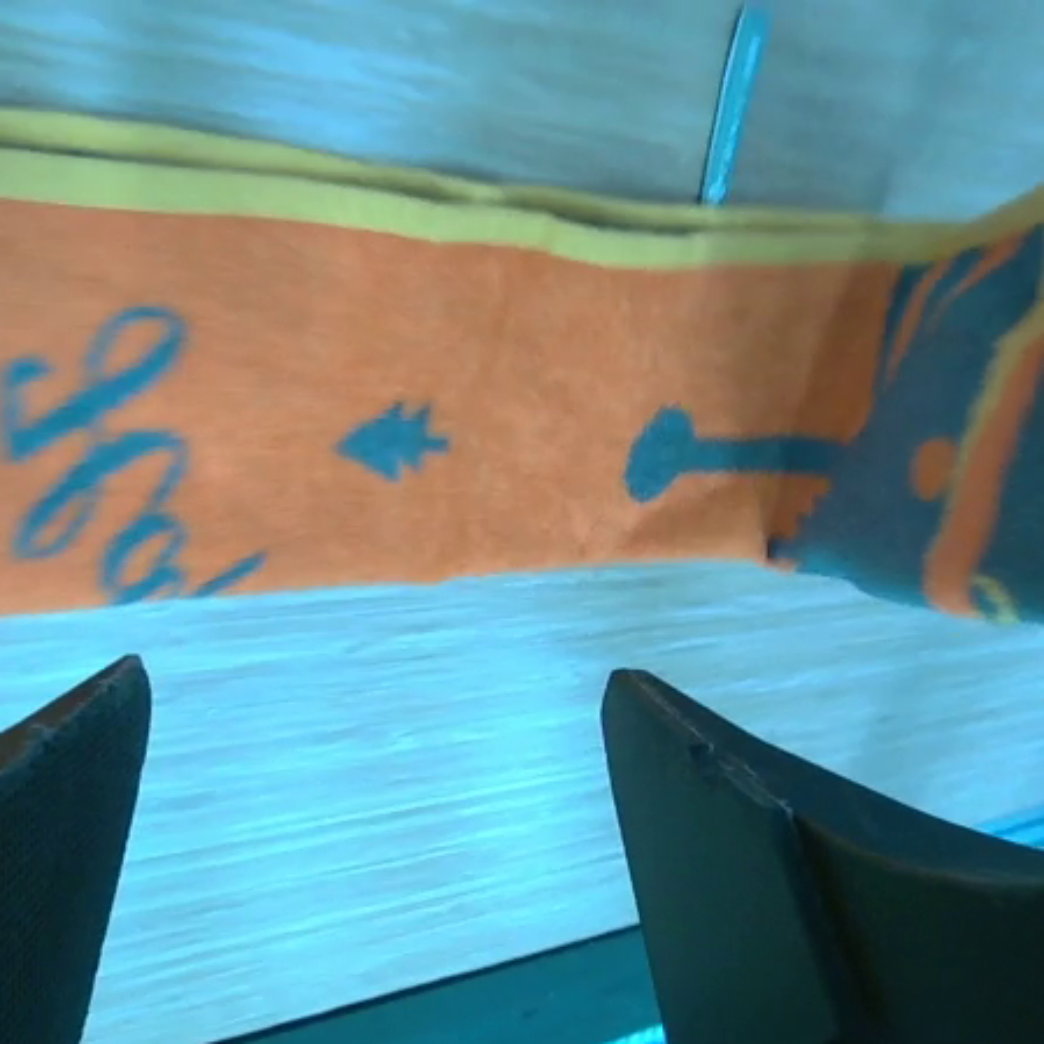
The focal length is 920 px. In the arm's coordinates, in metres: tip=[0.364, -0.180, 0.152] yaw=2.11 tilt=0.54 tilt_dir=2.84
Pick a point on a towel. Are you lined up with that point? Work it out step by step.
Towel: at (173, 361)
Where the gripper would land: (197, 412)
Offset right in the image ~ -0.004 m
Offset up in the image ~ 0.014 m
Image right, in the arm's axes = (cos(yaw), sin(yaw)) = (cos(2.11), sin(2.11)) = (-0.513, 0.858)
Image up, in the arm's axes = (-sin(yaw), cos(yaw)) = (-0.858, -0.513)
Move = offset right * image right + offset up * image up = -0.004 * (-0.513, 0.858) + 0.014 * (-0.858, -0.513) = (-0.010, -0.011) m
Target = tip + move = (0.364, -0.180) + (-0.010, -0.011) = (0.354, -0.191) m
Length of the move = sqrt((-0.010)**2 + (-0.011)**2) = 0.015 m
Lined up (within 0.02 m)? 0.015 < 0.02, so yes
